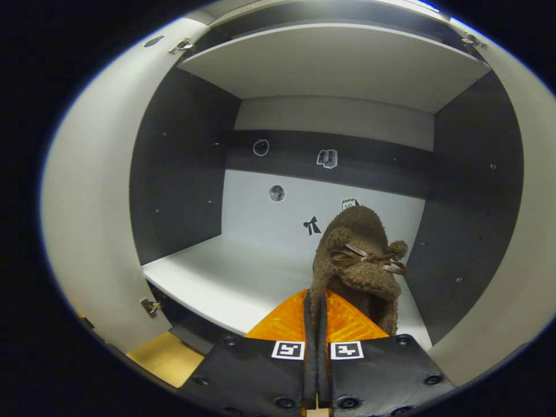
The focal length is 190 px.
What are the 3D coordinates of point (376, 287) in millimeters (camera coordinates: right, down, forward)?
(67, 64, 106)

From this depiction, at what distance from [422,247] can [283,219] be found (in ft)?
1.02

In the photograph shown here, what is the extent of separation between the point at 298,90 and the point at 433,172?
0.35 meters

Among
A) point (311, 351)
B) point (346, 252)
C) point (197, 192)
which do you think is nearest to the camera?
point (311, 351)

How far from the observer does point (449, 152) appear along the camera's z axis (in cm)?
19.6

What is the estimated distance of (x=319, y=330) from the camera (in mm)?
79

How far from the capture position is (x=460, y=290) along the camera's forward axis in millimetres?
113

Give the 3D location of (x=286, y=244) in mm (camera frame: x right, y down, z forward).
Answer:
(19, 96, 436)

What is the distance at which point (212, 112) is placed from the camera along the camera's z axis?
353mm

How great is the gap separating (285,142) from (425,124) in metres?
0.32

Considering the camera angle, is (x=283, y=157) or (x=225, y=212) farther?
(x=225, y=212)

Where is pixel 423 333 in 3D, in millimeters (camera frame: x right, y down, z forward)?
(191, 206, 139)

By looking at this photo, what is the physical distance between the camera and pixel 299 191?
15.76 inches

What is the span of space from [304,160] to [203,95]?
0.941 ft

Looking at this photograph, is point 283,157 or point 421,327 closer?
point 421,327

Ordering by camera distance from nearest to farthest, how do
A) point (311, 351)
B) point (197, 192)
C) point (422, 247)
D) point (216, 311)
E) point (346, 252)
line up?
point (311, 351) < point (346, 252) < point (216, 311) < point (422, 247) < point (197, 192)

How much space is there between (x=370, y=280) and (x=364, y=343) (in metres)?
0.06

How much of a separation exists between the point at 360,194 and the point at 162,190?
39.3cm

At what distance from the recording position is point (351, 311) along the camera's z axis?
0.311 ft

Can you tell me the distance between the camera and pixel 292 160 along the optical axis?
39.4 centimetres

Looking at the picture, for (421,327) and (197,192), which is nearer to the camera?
(421,327)

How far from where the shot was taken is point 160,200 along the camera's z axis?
0.30 m

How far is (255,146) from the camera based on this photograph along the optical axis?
423mm
